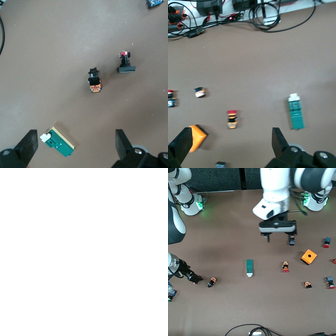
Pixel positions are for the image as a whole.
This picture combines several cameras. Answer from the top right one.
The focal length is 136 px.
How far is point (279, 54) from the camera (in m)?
0.60
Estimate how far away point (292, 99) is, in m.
0.51
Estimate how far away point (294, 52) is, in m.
0.59
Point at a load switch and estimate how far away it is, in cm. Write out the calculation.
Pixel: (295, 113)
Edge pixels: (292, 93), (298, 129)
Size in the image = √((298 - 292)² + (129 - 93)²) = 36 px
Actual size ≈ 13.7 cm
Depth = focal length × actual size / size in the image = 136 × 13.7 / 36 = 51.8 cm
